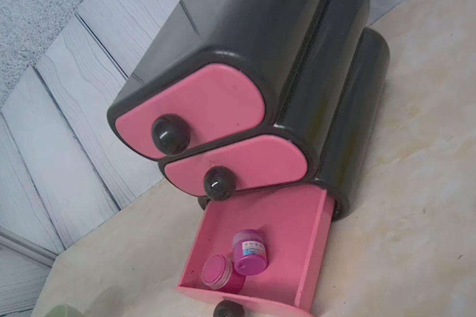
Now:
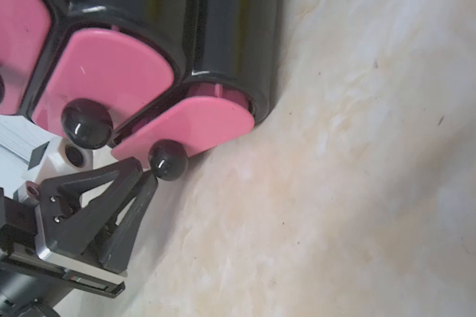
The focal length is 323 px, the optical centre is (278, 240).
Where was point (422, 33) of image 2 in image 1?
[456, 204]
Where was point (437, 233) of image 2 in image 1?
out of view
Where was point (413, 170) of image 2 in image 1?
[438, 279]
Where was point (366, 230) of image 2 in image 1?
[399, 306]
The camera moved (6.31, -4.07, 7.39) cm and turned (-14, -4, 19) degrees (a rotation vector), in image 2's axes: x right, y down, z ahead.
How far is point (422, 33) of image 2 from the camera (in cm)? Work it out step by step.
Match in image 1: (456, 204)
Lens distortion: small, but non-square pixels can throw off triangulation
Depth by eye ~ 14.8 cm
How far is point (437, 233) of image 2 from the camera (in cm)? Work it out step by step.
Match in image 1: out of view, so can't triangulate
Depth by eye ~ 13.5 cm
